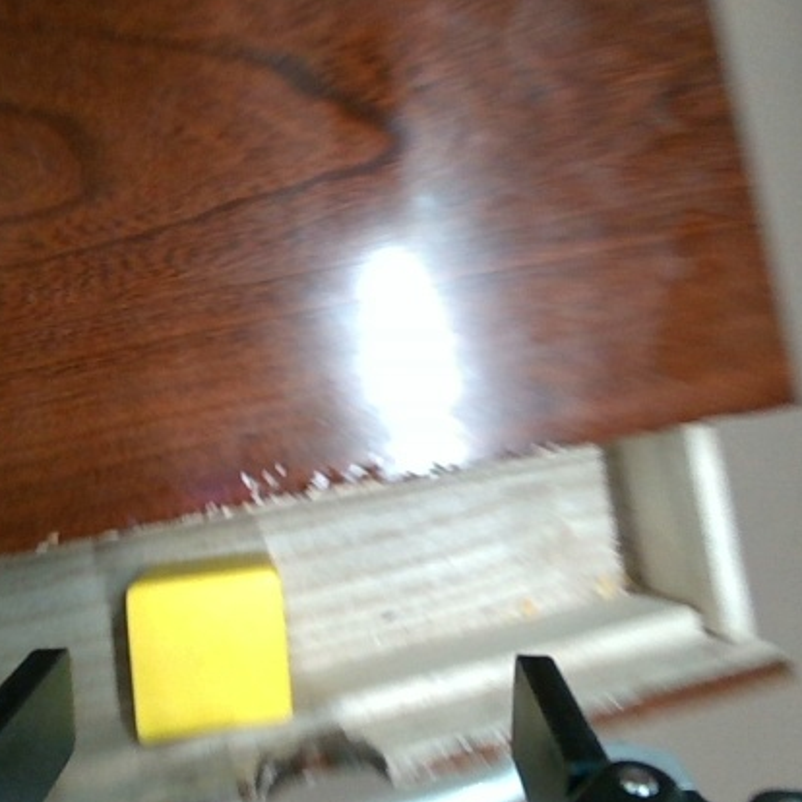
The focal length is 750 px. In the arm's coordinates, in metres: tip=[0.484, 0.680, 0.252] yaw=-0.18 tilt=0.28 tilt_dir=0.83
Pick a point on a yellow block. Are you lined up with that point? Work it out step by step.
Yellow block: pixel (210, 644)
Spot straight below the gripper: (276, 609)
Gap right in the picture ≈ -0.021 m
Gap up in the picture ≈ -0.011 m
Picture right, in the arm's axes = (cos(yaw), sin(yaw)) = (cos(-0.18), sin(-0.18)) = (0.984, -0.179)
Picture up, in the arm's axes = (-sin(yaw), cos(yaw)) = (0.179, 0.984)
Move = gap right · picture right + gap up · picture up = -0.021 · (0.984, -0.179) + (-0.011) · (0.179, 0.984) = (-0.023, -0.007) m
Target = tip + move = (0.484, 0.680) + (-0.023, -0.007) = (0.461, 0.673) m
Distance to move = √((-0.023)² + (-0.007)²) = 0.024 m
Lined up (within 0.02 m)? 0.024 ≥ 0.02, so no
